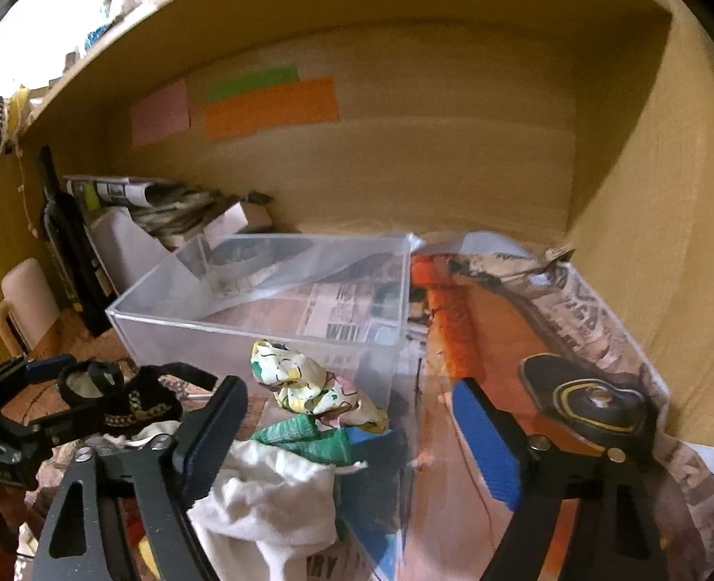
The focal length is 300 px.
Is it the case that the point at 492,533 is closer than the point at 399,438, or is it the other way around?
the point at 492,533

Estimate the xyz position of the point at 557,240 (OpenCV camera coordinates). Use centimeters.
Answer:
(28.8, -7.5, 35.4)

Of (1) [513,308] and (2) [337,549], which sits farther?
(1) [513,308]

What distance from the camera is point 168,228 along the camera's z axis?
33.9cm

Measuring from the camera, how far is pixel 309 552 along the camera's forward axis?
0.308ft

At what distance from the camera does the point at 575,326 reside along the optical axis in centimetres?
26.9

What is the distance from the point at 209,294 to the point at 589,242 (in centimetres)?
48.3

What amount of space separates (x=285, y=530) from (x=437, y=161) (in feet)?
1.282

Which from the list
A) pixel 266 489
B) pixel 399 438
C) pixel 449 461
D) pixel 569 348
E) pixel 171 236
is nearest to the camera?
pixel 266 489

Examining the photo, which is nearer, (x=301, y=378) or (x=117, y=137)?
(x=301, y=378)

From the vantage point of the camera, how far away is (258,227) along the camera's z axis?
1.290 ft

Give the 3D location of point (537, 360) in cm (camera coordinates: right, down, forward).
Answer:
(16.7, 6.2, 23.4)

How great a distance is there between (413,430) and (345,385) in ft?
0.248

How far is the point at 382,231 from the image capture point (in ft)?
1.354

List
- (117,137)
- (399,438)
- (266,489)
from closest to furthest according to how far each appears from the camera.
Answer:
(266,489) < (399,438) < (117,137)

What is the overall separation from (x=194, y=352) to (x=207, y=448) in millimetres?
163

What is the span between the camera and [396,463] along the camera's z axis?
167mm

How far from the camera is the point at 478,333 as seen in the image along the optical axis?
0.276 m

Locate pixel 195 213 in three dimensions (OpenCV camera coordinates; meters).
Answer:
(-0.223, -0.108, 0.362)

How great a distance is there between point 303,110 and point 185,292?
27.7 cm

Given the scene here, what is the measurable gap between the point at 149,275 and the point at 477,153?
40.5 centimetres

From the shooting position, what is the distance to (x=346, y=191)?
393mm

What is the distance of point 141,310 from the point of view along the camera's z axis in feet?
0.794
